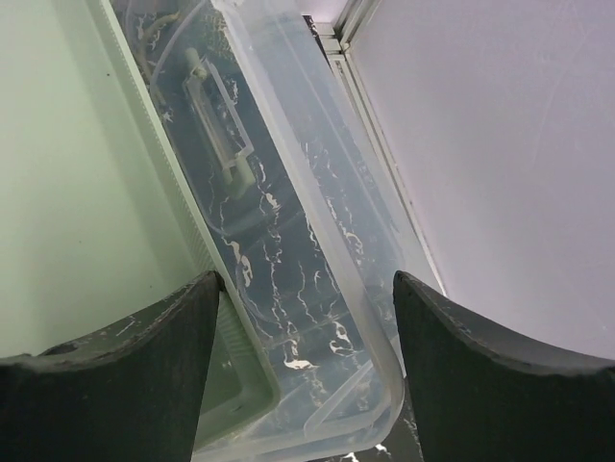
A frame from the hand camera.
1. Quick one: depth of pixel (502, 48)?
~38.7 centimetres
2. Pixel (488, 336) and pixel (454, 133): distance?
~43.1 centimetres
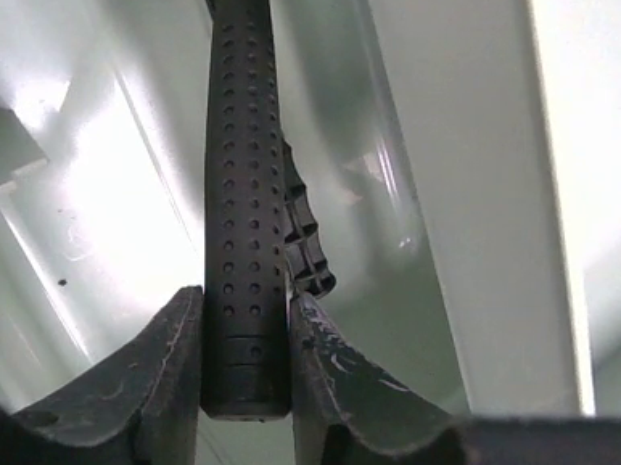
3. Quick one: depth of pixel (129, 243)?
~26.0 centimetres
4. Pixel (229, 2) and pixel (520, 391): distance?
~12.1 centimetres
